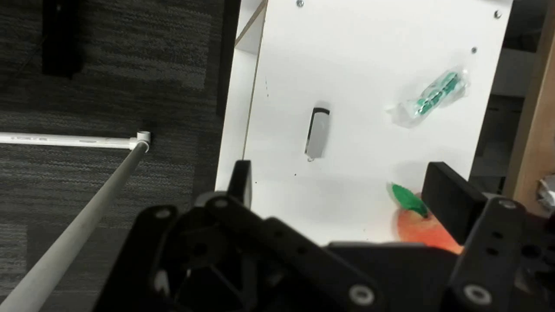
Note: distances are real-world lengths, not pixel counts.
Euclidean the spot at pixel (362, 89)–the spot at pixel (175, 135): 839 mm
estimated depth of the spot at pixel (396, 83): 366 mm
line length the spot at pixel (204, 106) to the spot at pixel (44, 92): 470 mm
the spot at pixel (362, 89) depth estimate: 356 mm
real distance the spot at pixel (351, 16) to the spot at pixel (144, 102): 860 mm
